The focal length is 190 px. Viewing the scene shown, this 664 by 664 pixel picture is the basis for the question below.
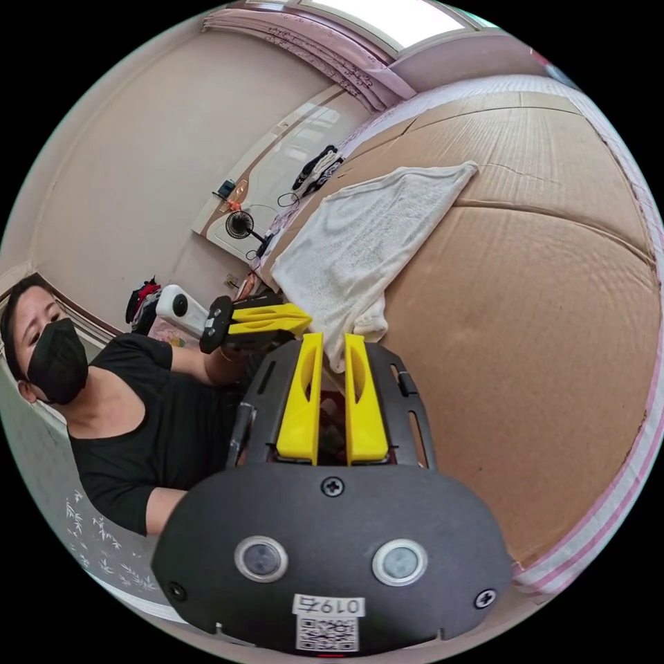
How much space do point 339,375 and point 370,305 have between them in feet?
0.314

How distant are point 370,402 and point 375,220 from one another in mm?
323

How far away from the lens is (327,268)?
1.199 ft

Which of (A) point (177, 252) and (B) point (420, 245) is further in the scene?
(A) point (177, 252)

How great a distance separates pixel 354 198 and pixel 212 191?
5.120ft

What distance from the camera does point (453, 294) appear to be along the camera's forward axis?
16.3 cm

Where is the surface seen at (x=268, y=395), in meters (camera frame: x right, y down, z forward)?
(-0.027, 0.025, 0.077)

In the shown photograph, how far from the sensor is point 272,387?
0.080 metres

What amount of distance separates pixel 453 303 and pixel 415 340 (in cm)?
5.2

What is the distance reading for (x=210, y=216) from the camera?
3.966 feet

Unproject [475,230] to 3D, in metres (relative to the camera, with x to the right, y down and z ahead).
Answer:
(0.157, -0.116, 0.160)

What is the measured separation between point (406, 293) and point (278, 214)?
1530 mm

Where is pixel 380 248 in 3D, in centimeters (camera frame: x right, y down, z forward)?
(6.6, -12.2, 25.0)

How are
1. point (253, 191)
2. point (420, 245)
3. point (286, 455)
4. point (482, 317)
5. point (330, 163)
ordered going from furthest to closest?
point (253, 191) → point (330, 163) → point (420, 245) → point (482, 317) → point (286, 455)

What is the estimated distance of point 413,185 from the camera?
0.797 feet

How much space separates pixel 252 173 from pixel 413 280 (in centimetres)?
174.2

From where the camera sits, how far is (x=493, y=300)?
0.429 feet

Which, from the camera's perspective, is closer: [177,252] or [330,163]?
[330,163]

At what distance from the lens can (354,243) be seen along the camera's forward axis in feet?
1.049

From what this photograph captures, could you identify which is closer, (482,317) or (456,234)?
(482,317)

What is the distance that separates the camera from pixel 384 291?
0.235 meters

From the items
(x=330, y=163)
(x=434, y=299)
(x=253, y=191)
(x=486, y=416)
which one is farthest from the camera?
(x=253, y=191)

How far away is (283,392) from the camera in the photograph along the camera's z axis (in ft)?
0.257
